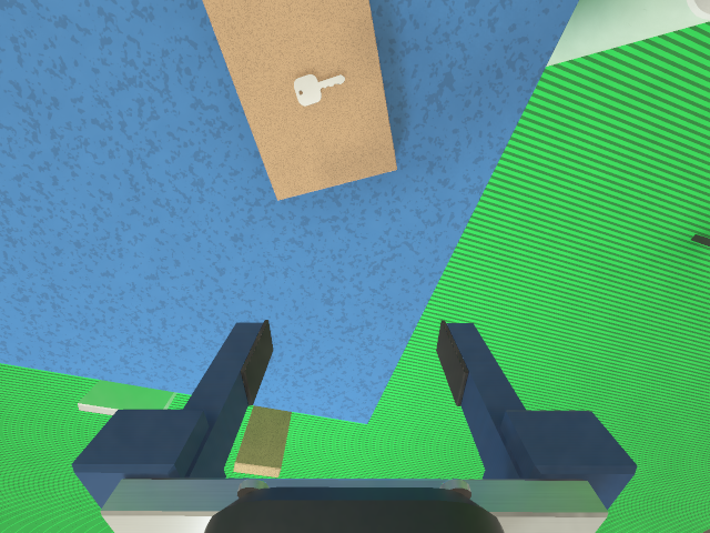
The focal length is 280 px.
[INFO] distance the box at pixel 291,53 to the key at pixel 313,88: 35 mm
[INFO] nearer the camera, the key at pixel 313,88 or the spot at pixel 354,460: The key at pixel 313,88
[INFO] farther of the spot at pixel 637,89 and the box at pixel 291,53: The spot at pixel 637,89
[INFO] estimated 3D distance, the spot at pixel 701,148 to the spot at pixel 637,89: 415 mm
